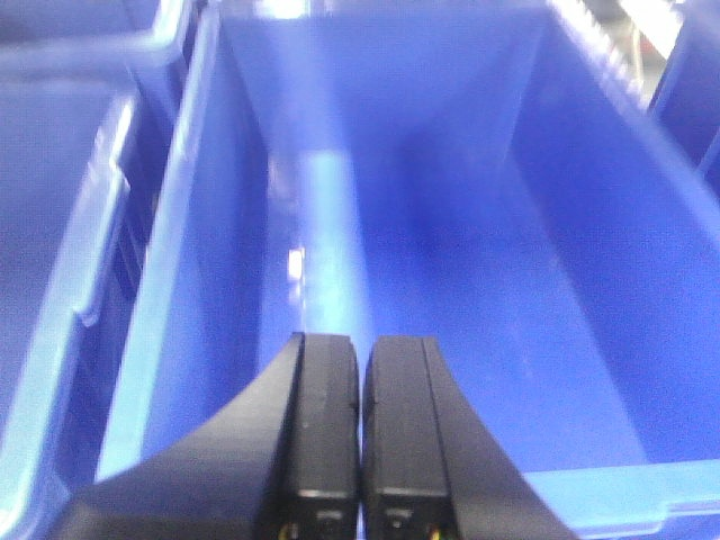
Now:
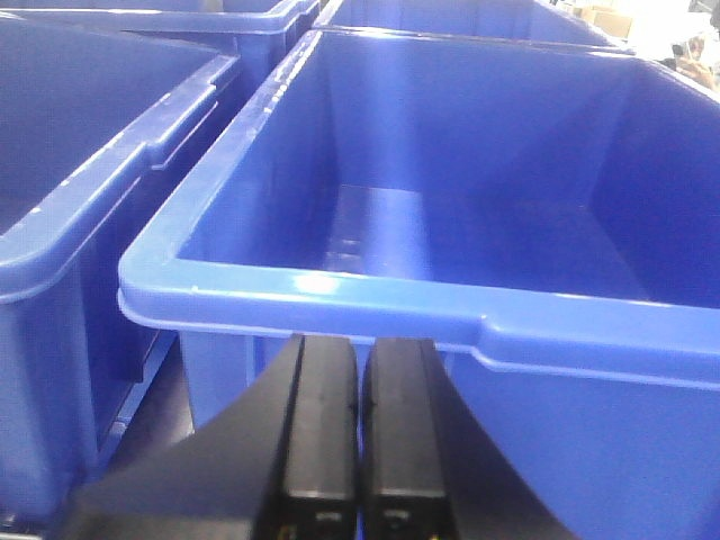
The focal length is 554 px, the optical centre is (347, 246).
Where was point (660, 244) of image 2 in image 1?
[568, 212]
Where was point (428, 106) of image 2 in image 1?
[343, 76]
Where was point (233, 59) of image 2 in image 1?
[131, 98]
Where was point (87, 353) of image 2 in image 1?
hidden
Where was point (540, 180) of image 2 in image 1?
[462, 129]
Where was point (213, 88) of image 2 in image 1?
[120, 172]
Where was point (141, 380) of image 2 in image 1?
hidden
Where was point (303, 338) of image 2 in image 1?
on the gripper
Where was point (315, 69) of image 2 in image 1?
[220, 80]
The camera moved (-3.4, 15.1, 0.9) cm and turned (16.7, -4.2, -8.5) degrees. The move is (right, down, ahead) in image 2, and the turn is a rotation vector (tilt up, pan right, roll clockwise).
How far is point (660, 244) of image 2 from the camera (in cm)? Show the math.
In image 1: (568, 212)
Lens distortion: small
Corrected for the turn = (568, 212) rotated by (-16.7, 4.2, 8.5) degrees = (616, 416)
Parallax in y = 416 - 244 = 172 px
Pixels from centre = 416 - 246 = 170 px
Depth = (focal length · move down - pixels from centre · move ahead) / parallax = (554 · 15.1 - 170 · 0.9) / 172 = (8365.4 - 153) / 172 = 8212.4 / 172 = 47.7 cm
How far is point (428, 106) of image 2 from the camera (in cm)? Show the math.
In image 1: (343, 76)
Lens distortion: small
Corrected for the turn = (343, 76) rotated by (-16.7, 4.2, 8.5) degrees = (396, 246)
Parallax in y = 246 - 106 = 140 px
Pixels from centre = 246 - 246 = 0 px
Depth = (focal length · move down - pixels from centre · move ahead) / parallax = (554 · 15.1 - 0 · 0.9) / 140 = (8365.4 - 0) / 140 = 8365.4 / 140 = 59.8 cm
